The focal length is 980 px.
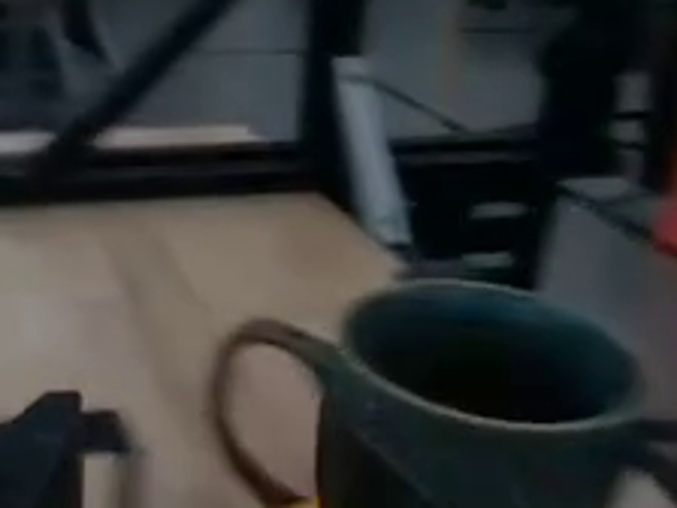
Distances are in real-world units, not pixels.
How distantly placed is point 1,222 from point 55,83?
95.36 inches

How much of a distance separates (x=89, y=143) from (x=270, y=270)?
0.184m

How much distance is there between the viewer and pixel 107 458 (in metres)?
0.144

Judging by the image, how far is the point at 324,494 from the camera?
4.04 inches

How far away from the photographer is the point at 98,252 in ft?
2.102

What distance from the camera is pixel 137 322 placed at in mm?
555

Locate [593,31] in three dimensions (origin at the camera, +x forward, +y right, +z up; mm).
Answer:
(831, 193, 174)

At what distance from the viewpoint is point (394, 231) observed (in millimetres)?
724

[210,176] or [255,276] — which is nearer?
[255,276]

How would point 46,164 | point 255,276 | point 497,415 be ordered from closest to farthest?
point 497,415 → point 255,276 → point 46,164

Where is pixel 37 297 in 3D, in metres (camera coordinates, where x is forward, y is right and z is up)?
(0.567, -0.180, -0.026)

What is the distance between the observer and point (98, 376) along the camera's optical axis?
1.626 ft

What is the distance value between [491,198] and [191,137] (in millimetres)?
254

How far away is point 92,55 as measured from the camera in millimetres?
3113

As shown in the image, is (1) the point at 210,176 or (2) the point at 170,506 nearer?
(2) the point at 170,506

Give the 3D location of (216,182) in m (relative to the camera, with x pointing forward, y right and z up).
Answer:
(0.765, -0.097, 0.055)

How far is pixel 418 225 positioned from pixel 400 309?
18.01 inches

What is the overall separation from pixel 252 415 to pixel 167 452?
55mm

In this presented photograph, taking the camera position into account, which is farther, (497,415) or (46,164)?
(46,164)

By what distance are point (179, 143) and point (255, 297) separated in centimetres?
25.0

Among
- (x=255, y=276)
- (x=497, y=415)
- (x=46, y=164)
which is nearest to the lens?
(x=497, y=415)

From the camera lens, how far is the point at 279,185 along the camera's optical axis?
2.593 feet

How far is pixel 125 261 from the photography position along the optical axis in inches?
25.01
